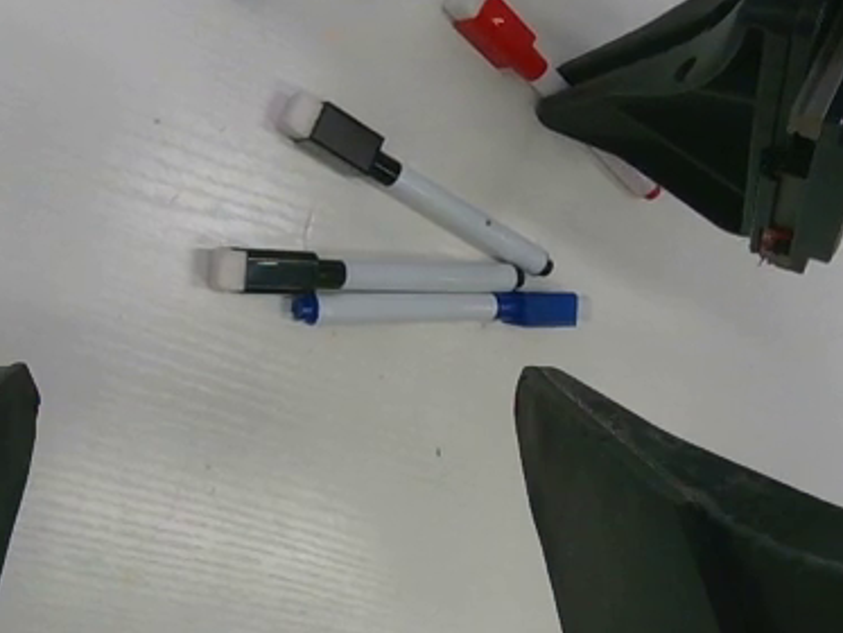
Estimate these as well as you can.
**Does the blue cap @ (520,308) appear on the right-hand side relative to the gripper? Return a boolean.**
true

